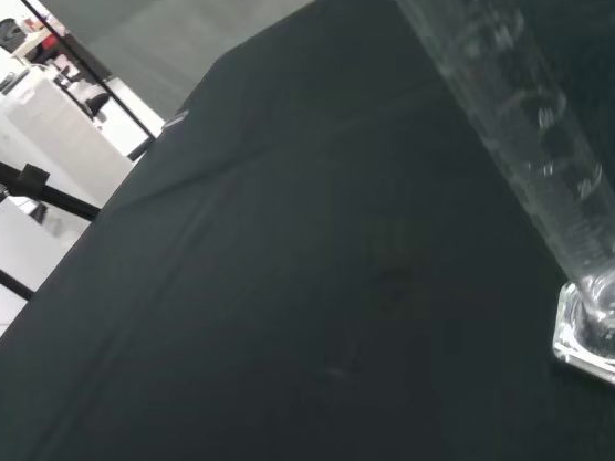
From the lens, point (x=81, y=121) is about 307.0 cm away.
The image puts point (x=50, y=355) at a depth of 58.8 cm.
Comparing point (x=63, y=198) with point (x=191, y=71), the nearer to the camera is point (x=63, y=198).
